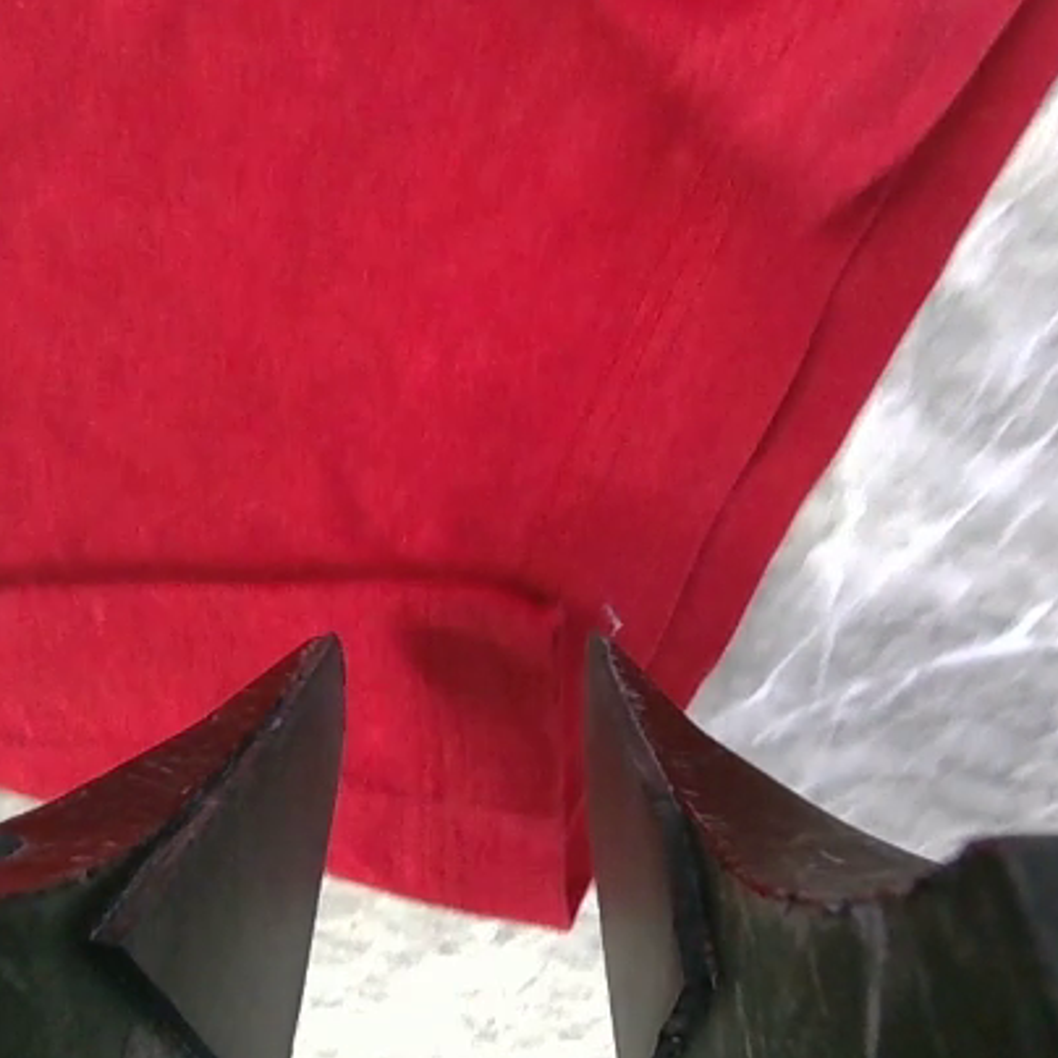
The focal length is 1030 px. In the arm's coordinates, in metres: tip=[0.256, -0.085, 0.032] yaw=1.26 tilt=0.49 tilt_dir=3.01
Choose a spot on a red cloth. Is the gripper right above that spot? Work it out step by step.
Red cloth: at (150, 299)
Where the gripper would land: (473, 610)
Error right in the picture ≈ -0.048 m
Error up in the picture ≈ 0.048 m
Picture right, in the arm's axes = (cos(yaw), sin(yaw)) = (cos(1.26), sin(1.26)) = (0.306, 0.952)
Picture up, in the arm's axes = (-sin(yaw), cos(yaw)) = (-0.952, 0.306)
Move = error right × picture right + error up × picture up = -0.048 × (0.306, 0.952) + 0.048 × (-0.952, 0.306) = (-0.060, -0.031) m
Target = tip + move = (0.256, -0.085) + (-0.060, -0.031) = (0.196, -0.116) m
Length of the move = √((-0.060)² + (-0.031)²) = 0.068 m
Lined up (within 0.02 m)? 0.068 ≥ 0.02, so no
